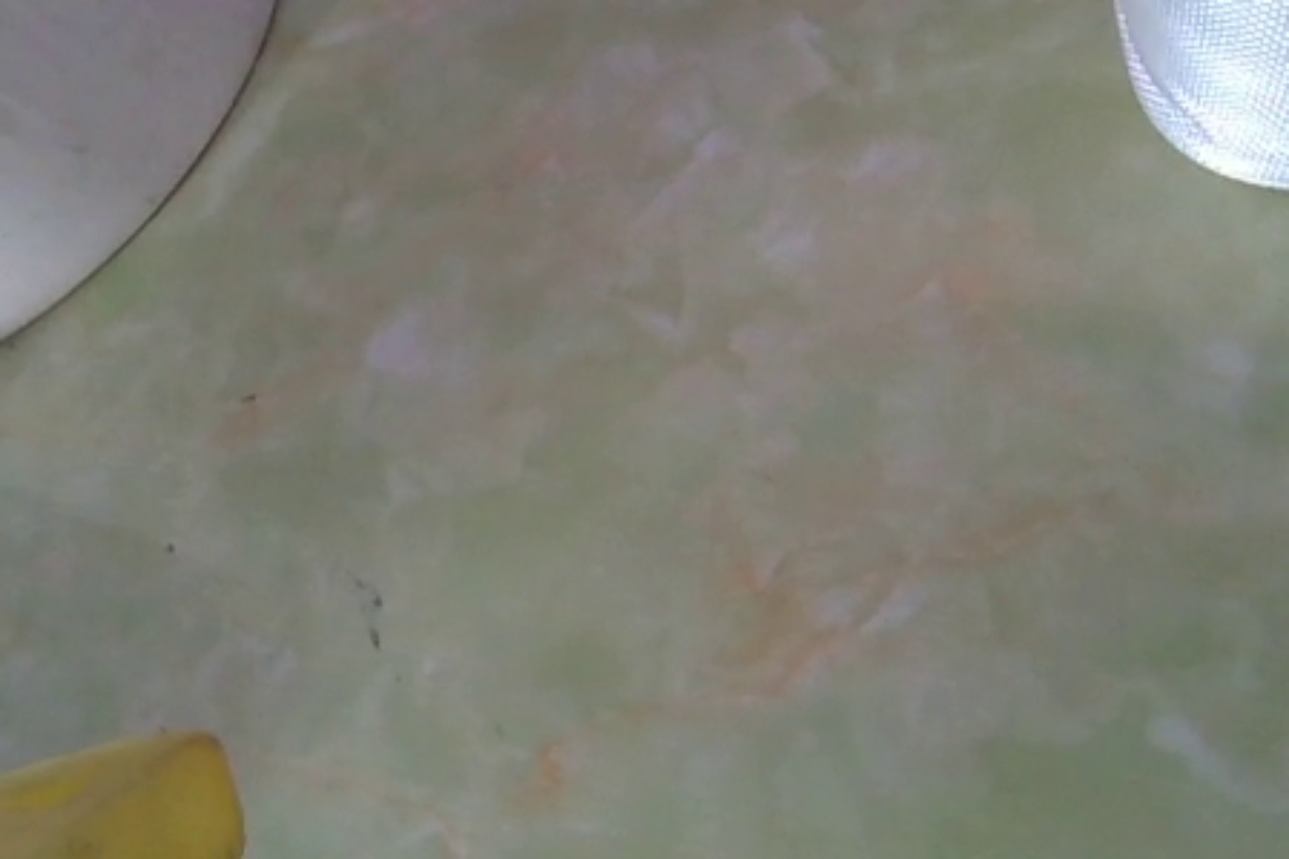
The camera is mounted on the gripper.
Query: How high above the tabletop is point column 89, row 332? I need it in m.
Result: It's 0.000 m up.
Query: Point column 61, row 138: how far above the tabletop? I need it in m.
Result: It's 0.033 m up.
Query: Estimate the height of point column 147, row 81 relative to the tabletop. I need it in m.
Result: Its height is 0.024 m.
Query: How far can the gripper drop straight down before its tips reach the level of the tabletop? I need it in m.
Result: The drop is 0.091 m.
